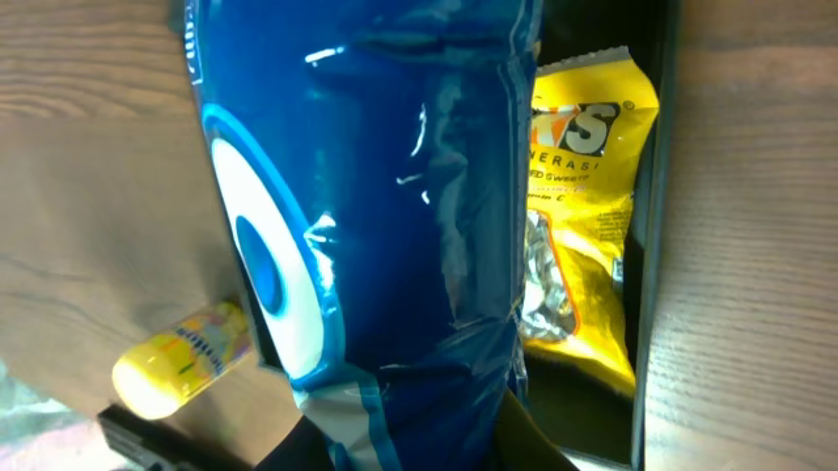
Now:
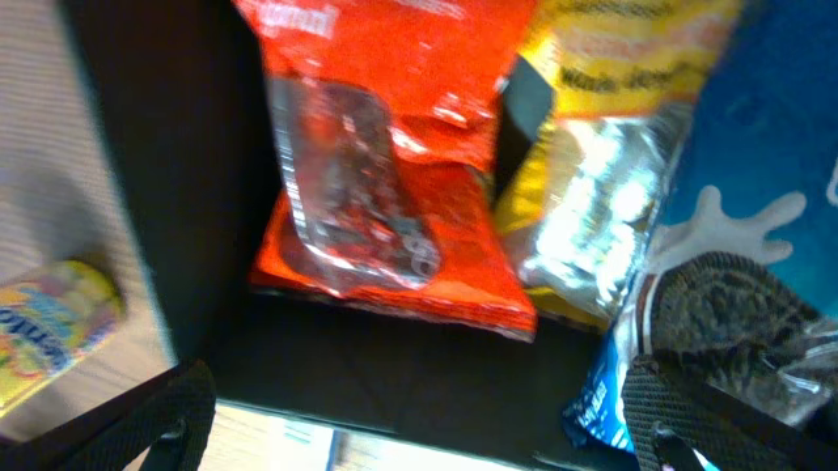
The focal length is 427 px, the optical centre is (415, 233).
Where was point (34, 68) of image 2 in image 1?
[213, 183]
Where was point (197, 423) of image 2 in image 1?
on the gripper
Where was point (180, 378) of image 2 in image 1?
on the gripper
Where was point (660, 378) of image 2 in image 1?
on the gripper
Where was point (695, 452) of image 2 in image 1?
on the gripper
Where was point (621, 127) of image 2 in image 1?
[526, 224]
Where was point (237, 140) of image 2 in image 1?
hidden
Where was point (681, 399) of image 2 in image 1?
on the gripper
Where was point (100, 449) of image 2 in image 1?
on the gripper
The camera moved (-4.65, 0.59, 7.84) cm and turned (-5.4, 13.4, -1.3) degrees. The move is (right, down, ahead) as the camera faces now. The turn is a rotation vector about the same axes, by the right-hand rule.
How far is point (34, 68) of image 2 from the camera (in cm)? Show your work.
In image 1: (213, 183)
Lens distortion: small
With the camera's turn undone = (213, 183) rotated by (5.4, -13.4, 1.3) degrees = (69, 123)
Disparity in y = 123 − 68 = 55 px
Pixels from centre = 123 − 233 = -110 px
Depth = (focal length × move down − pixels from centre × move ahead) ÷ disparity = (427 × 0.59 − (-110) × 7.84) ÷ 55 = (251.93 − (-862.4)) ÷ 55 = 1114.33 ÷ 55 = 20.3 cm
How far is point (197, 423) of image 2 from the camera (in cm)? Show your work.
In image 1: it moves with the camera, so can't triangulate
Depth ≈ 8.9 cm
